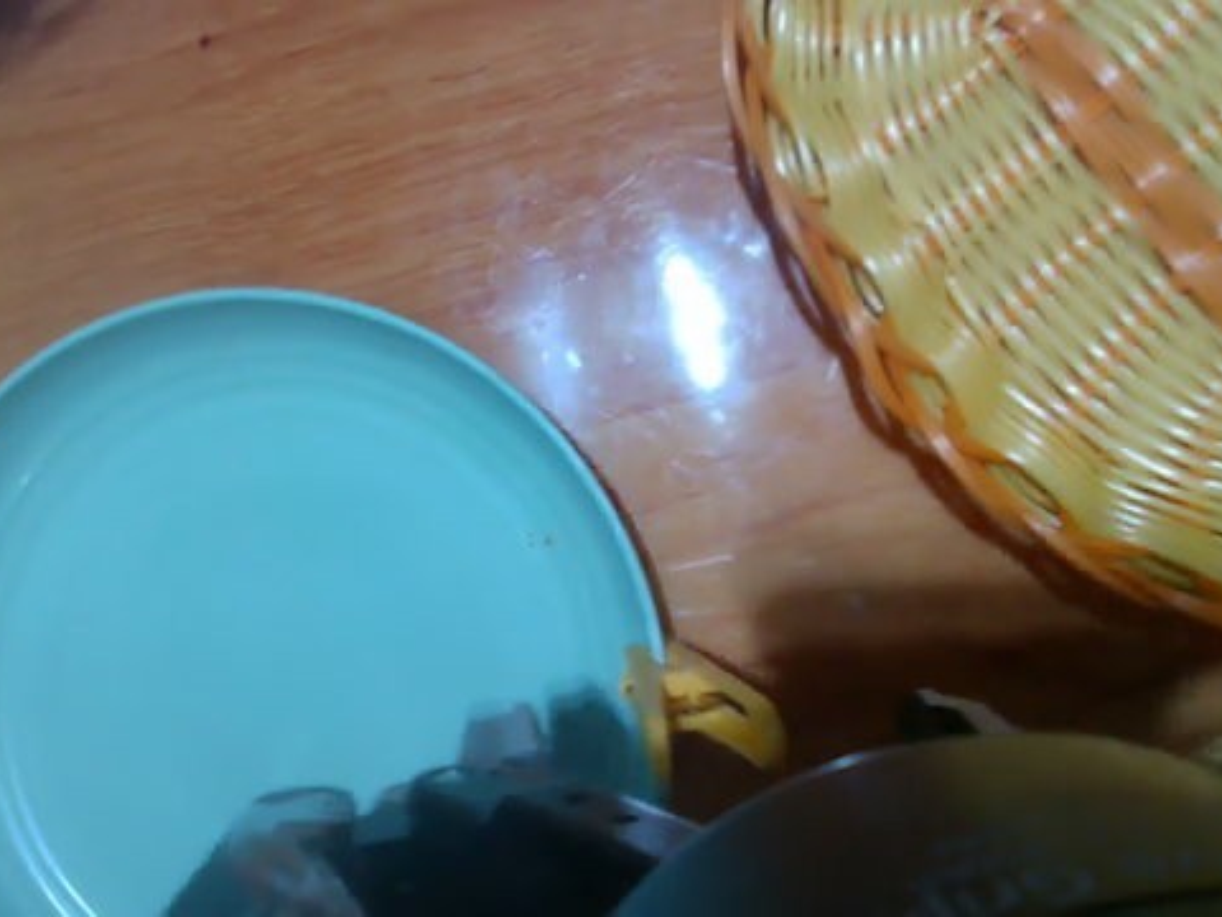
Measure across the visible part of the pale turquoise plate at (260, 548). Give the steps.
Real size ≈ 12.4 cm
Opposite edges: (166, 302), (283, 785)
Size in the image = √((283 - 166)² + (785 - 302)²) = 497 px
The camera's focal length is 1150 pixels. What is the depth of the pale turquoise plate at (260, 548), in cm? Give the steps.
Distance = focal length × real size / size in the image = 1150 × 12.4 / 497 = 28.7 cm
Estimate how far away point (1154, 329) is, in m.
0.251
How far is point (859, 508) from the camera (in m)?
0.272
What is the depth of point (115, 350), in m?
0.283
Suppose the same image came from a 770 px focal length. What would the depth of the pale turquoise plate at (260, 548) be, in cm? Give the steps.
Distance = focal length × real size / size in the image = 770 × 12.4 / 497 = 19.2 cm
